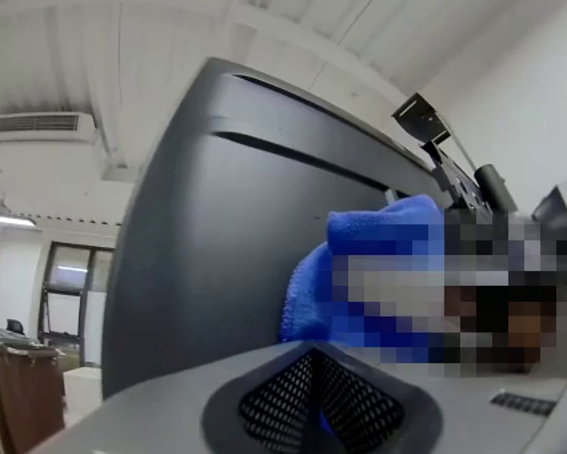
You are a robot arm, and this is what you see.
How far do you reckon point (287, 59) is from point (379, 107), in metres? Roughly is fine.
0.86 metres.
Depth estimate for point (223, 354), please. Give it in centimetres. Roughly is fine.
10 centimetres.
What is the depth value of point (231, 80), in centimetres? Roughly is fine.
24 centimetres.
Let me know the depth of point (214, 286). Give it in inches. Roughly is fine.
5 inches.
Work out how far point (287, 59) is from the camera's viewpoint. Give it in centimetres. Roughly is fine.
118 centimetres.
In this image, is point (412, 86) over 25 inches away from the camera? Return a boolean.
True
